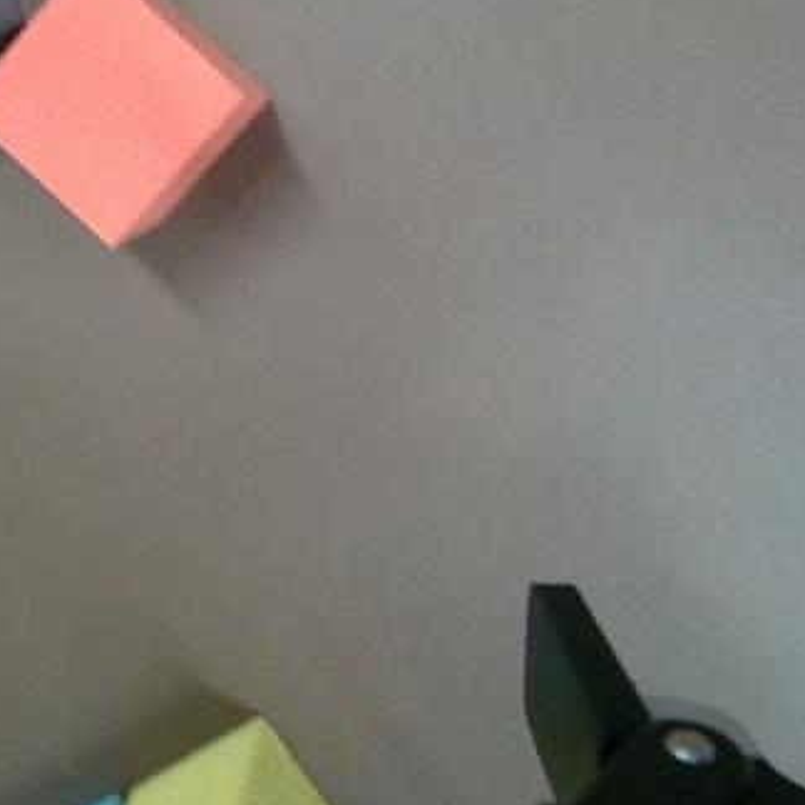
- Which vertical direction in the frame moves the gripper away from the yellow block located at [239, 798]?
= up
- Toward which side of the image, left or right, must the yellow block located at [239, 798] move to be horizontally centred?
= right
